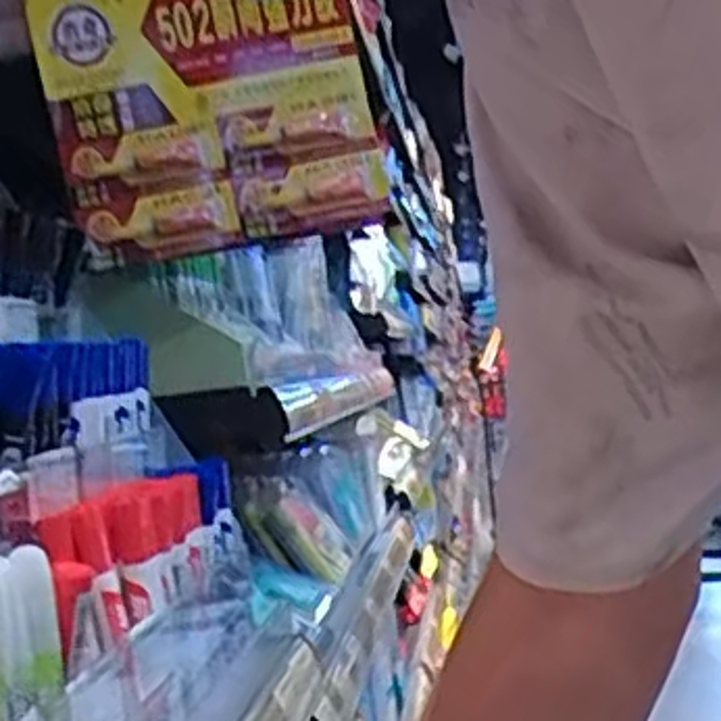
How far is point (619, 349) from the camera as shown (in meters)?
0.34

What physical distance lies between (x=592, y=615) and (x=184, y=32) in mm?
625

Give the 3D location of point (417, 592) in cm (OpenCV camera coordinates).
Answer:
(11.9, 48.0, 236.8)

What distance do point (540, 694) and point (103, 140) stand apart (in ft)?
2.01

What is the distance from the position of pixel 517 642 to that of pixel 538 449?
0.08 meters

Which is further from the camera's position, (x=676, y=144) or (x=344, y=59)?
(x=344, y=59)

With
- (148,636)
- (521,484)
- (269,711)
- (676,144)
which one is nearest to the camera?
(676,144)

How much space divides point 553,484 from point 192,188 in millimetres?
580

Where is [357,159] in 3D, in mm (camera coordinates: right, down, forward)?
(-2, -151, 891)

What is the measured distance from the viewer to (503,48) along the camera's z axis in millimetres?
303

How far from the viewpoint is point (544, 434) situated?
0.35 meters

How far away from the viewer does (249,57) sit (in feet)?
2.93

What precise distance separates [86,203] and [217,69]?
0.460ft

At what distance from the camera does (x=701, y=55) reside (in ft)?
0.87

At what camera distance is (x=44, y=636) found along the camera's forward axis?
466 mm

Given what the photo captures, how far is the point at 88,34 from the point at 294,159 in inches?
6.79

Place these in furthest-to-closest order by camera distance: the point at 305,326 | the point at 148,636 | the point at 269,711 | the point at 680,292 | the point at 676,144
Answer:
the point at 305,326 > the point at 269,711 > the point at 148,636 > the point at 680,292 > the point at 676,144

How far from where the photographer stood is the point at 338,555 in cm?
138.5

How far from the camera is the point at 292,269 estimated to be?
1252mm

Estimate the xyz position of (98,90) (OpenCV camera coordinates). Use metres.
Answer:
(-0.191, -0.197, 0.880)

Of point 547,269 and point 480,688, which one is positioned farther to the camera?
point 480,688

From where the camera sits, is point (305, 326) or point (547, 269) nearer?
point (547, 269)

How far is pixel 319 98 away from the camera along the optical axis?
893 mm
